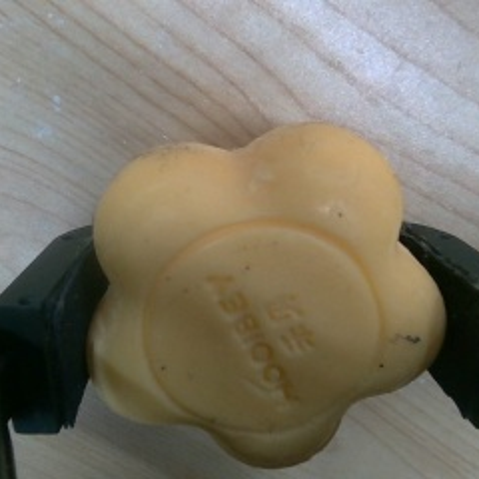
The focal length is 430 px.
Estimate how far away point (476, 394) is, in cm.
7.3
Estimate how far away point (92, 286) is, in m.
0.081
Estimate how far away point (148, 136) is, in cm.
9.2
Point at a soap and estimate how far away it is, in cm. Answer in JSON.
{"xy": [270, 318], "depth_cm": 6.4}
